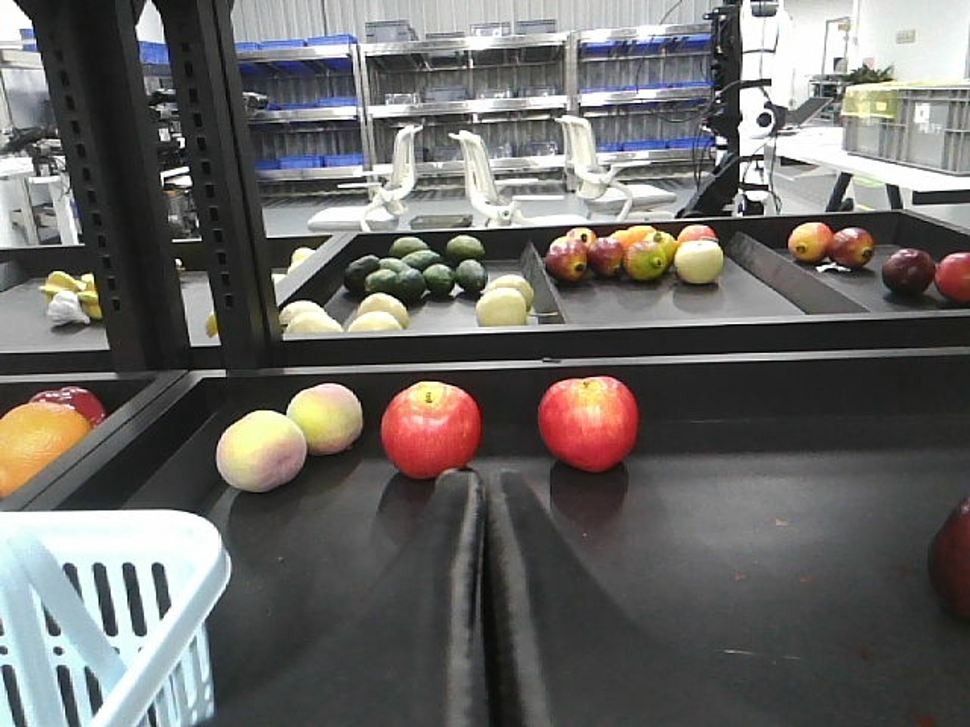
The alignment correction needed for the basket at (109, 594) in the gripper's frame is 19.9 centimetres left and 20.7 centimetres down.
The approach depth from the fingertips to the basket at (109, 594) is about 23.6 centimetres.
